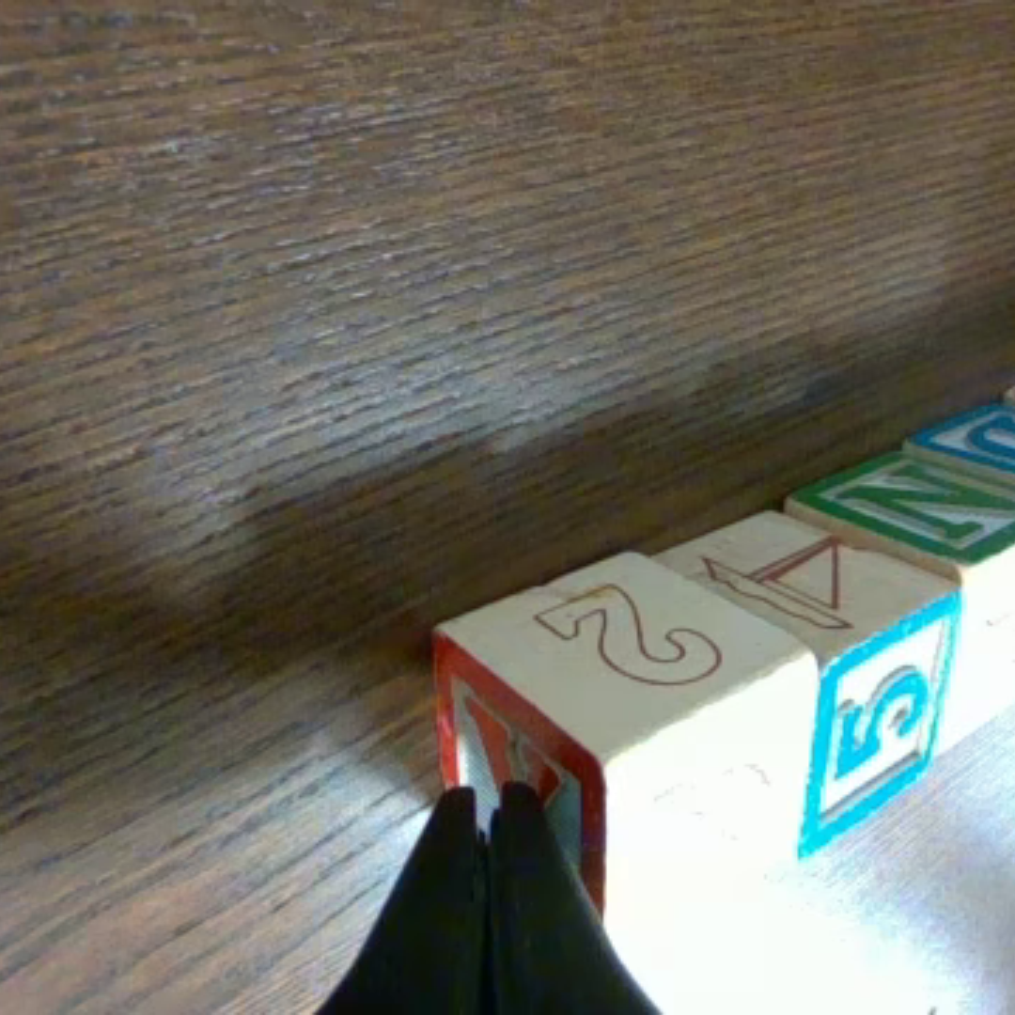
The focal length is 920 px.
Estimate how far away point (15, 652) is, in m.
0.08
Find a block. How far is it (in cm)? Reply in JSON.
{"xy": [852, 601], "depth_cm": 11.1}
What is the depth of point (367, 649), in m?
0.10
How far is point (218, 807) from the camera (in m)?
0.10
